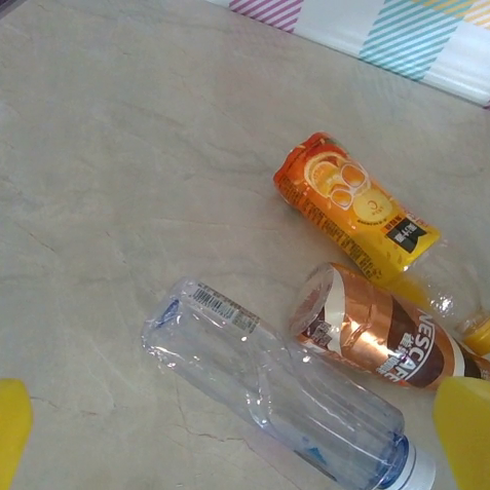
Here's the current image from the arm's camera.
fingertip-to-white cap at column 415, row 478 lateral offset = 10.2 cm right.
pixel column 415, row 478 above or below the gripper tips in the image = Below.
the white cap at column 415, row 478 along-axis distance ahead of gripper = 7.3 cm.
